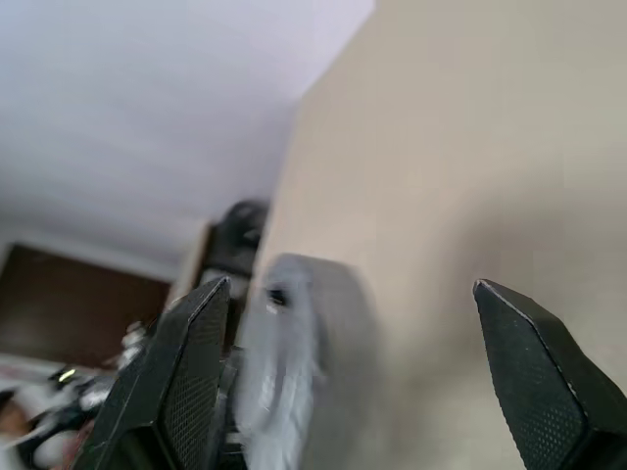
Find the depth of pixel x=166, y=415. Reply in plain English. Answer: Roughly 6.2 cm from the viewpoint.
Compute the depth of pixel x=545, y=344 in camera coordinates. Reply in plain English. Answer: Close to 7.3 cm.
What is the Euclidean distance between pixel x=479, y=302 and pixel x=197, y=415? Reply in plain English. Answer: Around 7.5 cm.
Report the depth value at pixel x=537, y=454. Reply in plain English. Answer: It's roughly 7.3 cm from the lens.
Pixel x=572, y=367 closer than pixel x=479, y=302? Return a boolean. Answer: true
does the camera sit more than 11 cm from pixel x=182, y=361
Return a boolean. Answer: false
